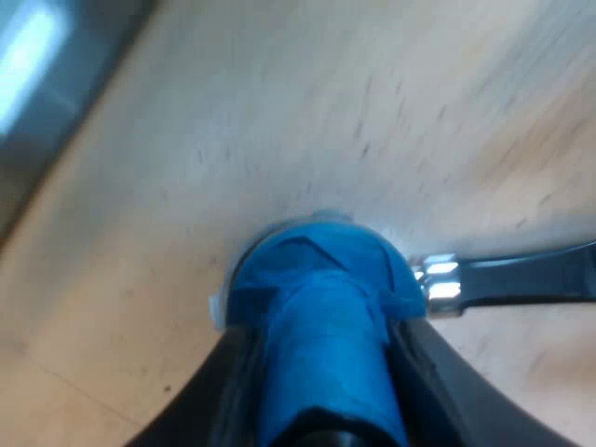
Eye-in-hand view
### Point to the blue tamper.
<321, 307>

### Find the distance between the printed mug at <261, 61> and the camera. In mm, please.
not in frame

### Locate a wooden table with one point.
<372, 112>

